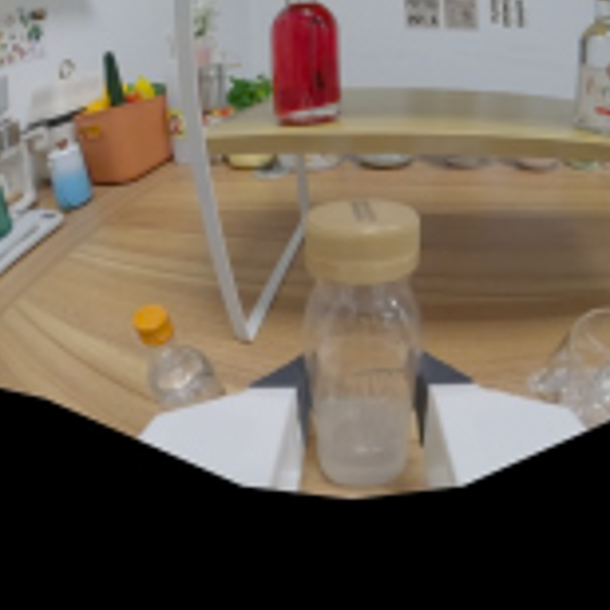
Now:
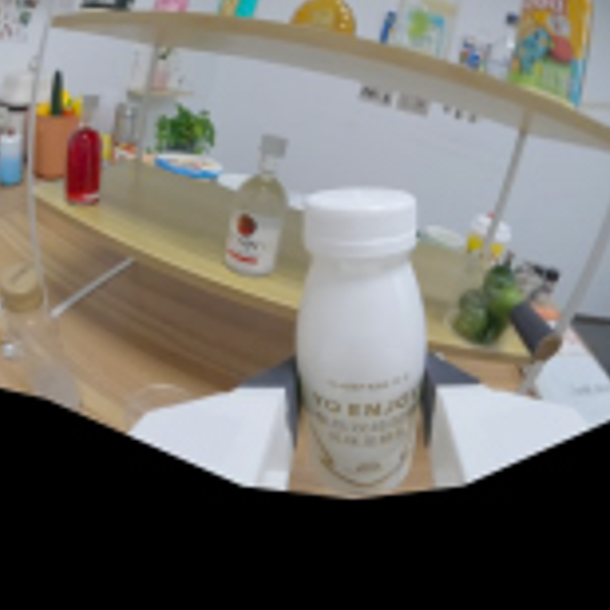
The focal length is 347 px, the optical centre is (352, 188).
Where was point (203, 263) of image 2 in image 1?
[575, 133]
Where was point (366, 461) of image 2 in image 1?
moved
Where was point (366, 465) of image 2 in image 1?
moved
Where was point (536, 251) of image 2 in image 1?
hidden
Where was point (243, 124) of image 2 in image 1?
hidden
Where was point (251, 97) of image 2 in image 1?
hidden
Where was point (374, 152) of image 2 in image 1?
[436, 76]
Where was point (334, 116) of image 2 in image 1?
[387, 50]
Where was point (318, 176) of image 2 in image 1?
hidden
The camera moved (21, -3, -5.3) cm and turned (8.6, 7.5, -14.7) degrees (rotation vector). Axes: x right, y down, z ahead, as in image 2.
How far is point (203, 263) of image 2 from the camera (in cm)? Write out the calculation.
Match in image 1: (575, 133)
Lens distortion: too large to triangulate
Depth ≈ 23.1 cm
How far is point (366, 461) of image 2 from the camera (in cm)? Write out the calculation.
Match in image 1: it moved, so can't triangulate
Depth ≈ 10.0 cm
